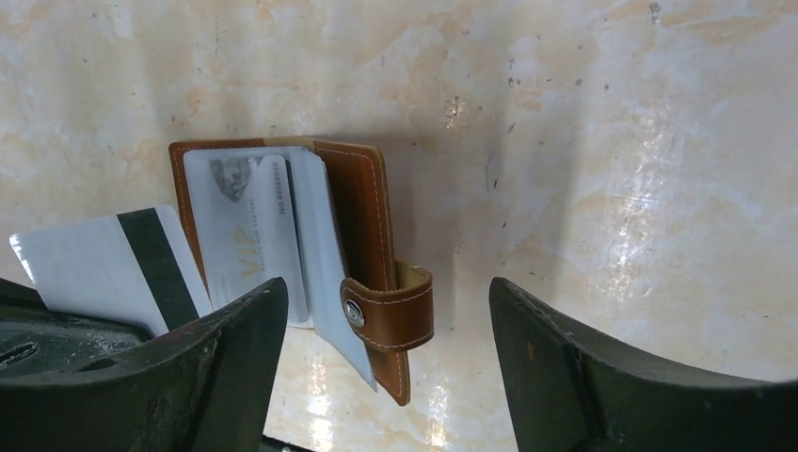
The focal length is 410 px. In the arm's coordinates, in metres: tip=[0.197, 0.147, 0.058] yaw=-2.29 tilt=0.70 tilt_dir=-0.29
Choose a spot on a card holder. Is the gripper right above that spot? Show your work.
Card holder: pixel (386, 286)
Going straight down, the gripper lands at: (388, 284)
Gap right in the image ≈ 0.004 m
Gap up in the image ≈ 0.005 m
Image right, in the arm's axes = (cos(yaw), sin(yaw)) = (cos(-2.29), sin(-2.29)) = (-0.659, -0.752)
Image up, in the arm's axes = (-sin(yaw), cos(yaw)) = (0.752, -0.659)
Move = gap right * image right + gap up * image up = 0.004 * (-0.659, -0.752) + 0.005 * (0.752, -0.659) = (0.001, -0.006) m
Target = tip + move = (0.197, 0.147) + (0.001, -0.006) = (0.198, 0.141) m
Length of the move = sqrt(0.001^2 + (-0.006)^2) = 0.006 m
Lined up (within 0.02 m)? 0.006 < 0.02, so yes
